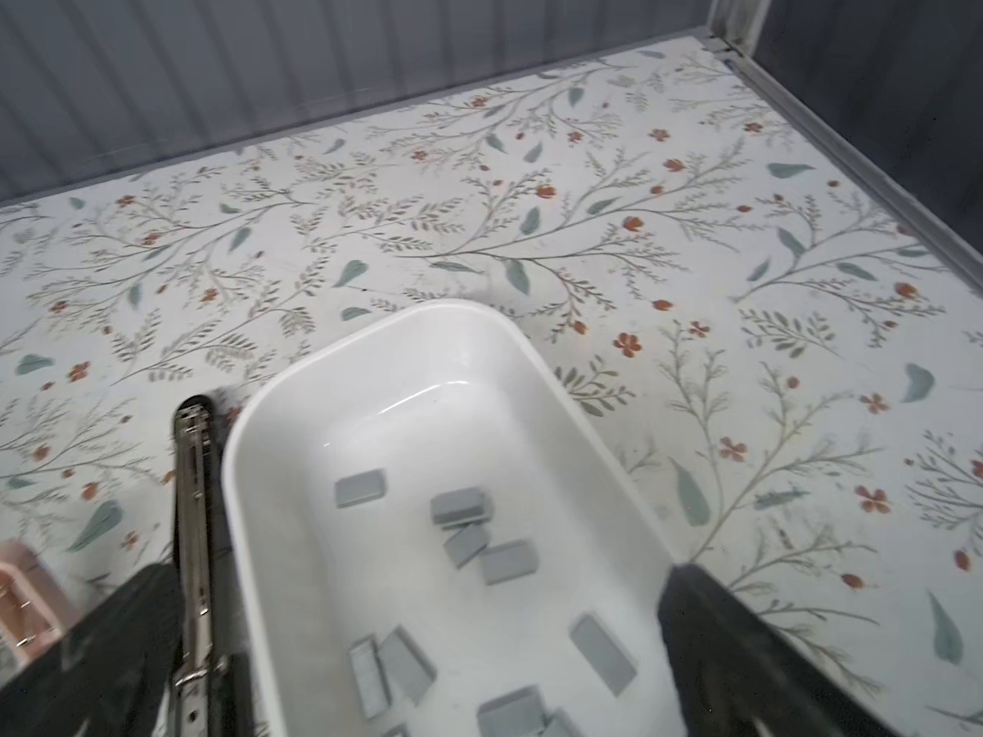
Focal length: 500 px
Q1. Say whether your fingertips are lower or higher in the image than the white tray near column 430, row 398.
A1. In the image, the fingertips appear lower than the white tray near column 430, row 398.

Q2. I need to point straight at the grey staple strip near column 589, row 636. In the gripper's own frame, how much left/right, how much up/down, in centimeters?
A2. It's 7.9 centimeters right and 14.2 centimeters down in the gripper's frame.

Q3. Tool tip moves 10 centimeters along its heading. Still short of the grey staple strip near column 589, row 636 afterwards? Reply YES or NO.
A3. NO

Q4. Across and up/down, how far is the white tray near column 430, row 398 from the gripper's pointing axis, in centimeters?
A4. The in-plane displacement from the gripper axis to the white tray near column 430, row 398 amounts to 0.8 centimeters right and 10.2 centimeters down.

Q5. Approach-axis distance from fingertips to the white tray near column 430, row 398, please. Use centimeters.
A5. Something like 19.5 centimeters.

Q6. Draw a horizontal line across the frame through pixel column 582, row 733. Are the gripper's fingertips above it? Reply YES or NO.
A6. YES.

